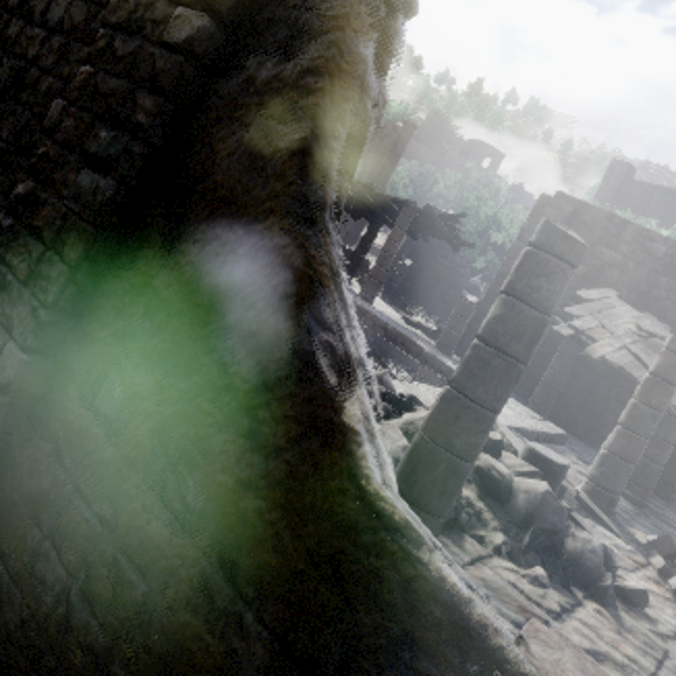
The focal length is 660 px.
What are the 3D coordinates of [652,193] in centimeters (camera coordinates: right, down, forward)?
(2051, -964, 4346)

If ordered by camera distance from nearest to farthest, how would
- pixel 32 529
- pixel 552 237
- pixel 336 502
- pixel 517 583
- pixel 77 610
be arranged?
pixel 336 502
pixel 77 610
pixel 32 529
pixel 552 237
pixel 517 583

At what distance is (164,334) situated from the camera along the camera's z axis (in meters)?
4.54

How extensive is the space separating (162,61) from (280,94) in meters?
1.10

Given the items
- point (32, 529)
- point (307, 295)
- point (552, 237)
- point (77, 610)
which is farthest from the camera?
point (552, 237)

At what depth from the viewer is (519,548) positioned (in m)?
8.08

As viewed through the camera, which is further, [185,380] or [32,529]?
[32,529]

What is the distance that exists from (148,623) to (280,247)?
235 cm

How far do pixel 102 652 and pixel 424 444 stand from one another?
3.19 metres

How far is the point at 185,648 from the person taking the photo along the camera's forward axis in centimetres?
401

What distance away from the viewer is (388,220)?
26.0 metres

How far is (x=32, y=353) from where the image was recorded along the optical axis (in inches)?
197

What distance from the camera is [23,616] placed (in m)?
4.90

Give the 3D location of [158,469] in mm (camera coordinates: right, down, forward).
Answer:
(-1139, 790, 4362)

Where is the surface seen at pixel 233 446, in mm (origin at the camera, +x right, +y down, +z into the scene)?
(-624, 603, 4061)

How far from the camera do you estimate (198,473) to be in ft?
13.9

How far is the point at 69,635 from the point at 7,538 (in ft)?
3.24

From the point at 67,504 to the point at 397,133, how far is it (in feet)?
137

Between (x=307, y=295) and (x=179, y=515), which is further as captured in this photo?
(x=179, y=515)

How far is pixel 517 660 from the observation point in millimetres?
3201

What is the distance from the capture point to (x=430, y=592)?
10.8 ft

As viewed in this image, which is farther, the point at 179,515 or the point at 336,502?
the point at 179,515

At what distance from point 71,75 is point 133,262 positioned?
2.40 meters
